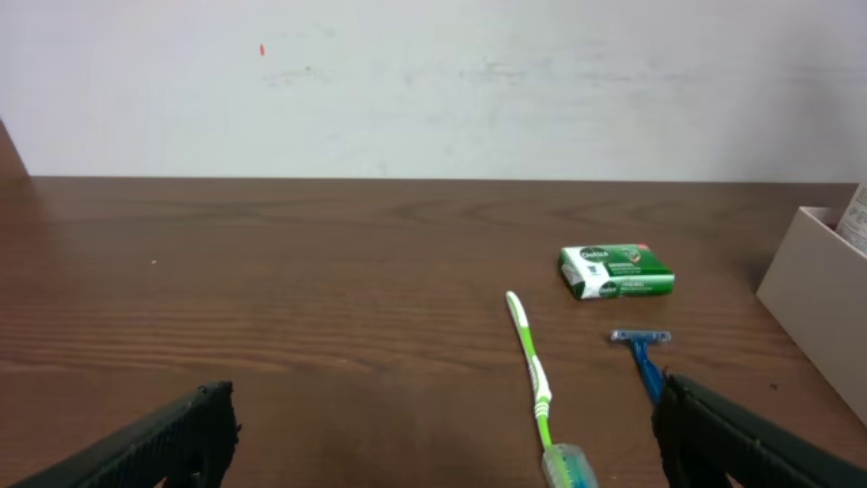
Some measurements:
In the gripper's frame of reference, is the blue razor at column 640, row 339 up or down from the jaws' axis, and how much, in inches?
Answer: down by 5.6
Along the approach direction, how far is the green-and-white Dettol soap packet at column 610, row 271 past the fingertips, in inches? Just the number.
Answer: 10.4
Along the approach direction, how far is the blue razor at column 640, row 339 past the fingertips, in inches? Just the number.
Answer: 7.9
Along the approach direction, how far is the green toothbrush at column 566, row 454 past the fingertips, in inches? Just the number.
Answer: 4.1
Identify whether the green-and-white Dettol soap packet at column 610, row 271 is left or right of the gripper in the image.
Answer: right
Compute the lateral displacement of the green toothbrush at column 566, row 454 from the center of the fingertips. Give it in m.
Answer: right by 0.076
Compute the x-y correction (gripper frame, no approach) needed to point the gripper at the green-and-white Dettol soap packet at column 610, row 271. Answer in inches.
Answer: right by 6.0, down by 4.6
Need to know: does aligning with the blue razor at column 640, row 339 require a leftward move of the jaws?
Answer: no
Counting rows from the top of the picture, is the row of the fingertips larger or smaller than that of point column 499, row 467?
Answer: smaller
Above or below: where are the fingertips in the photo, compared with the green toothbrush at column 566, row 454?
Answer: above
